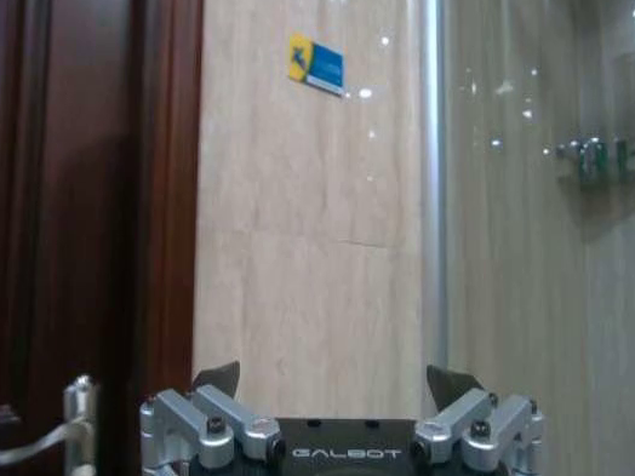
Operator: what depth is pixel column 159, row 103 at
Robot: 54.2 centimeters.
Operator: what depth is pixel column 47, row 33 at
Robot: 56.3 centimeters.
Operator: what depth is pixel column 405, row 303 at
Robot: 77.4 centimeters.
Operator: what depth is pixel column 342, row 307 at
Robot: 69.4 centimeters.
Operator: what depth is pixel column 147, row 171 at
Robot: 53.4 centimeters.
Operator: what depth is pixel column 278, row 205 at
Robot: 64.4 centimeters.
